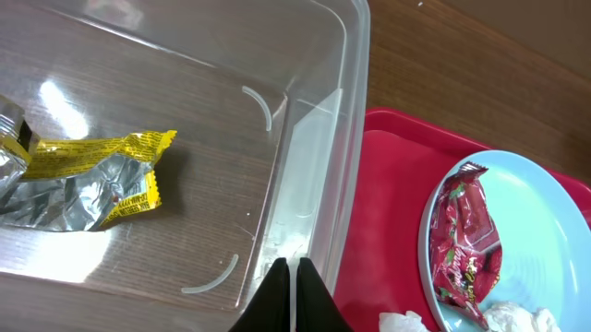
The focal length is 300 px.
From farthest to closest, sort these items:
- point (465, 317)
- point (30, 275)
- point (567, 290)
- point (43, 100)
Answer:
point (567, 290) → point (465, 317) → point (43, 100) → point (30, 275)

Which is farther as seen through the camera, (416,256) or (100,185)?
(416,256)

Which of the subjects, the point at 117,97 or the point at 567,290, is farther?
the point at 567,290

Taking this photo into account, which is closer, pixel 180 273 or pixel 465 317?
pixel 180 273

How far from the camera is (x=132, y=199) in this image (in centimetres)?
16.4

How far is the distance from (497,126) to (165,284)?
326 millimetres

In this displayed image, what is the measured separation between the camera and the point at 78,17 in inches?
7.87

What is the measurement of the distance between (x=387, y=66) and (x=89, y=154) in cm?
24.4

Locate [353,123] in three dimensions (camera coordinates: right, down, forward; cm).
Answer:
(2.5, -1.9, 13.1)

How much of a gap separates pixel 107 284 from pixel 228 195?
84 mm

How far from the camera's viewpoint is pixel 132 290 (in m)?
0.170

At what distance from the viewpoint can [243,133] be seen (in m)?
0.215

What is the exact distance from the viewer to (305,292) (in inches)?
2.72

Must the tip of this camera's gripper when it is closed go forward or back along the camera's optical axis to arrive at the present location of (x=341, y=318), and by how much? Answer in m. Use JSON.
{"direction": "back", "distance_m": 0.035}

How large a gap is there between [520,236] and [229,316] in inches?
10.07

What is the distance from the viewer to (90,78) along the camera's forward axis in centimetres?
19.3

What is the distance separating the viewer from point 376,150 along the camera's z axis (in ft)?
0.806

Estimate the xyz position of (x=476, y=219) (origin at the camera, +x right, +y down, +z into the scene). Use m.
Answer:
(0.137, 0.040, 0.226)

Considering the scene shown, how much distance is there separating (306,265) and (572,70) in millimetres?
465

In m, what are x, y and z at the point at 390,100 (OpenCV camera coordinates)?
(0.084, -0.060, 0.267)

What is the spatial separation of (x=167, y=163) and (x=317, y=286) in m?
0.154

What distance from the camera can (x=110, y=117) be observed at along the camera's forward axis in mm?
190

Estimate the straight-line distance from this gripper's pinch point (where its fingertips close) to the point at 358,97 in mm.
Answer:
81

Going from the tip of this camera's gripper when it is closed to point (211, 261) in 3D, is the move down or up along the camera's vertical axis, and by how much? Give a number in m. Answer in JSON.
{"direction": "down", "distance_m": 0.025}

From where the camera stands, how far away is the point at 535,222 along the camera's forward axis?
0.272 meters

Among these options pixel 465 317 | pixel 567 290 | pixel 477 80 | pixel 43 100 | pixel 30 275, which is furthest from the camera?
pixel 477 80

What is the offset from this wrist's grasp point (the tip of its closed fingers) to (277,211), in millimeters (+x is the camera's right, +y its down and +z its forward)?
(-12, -3, 110)
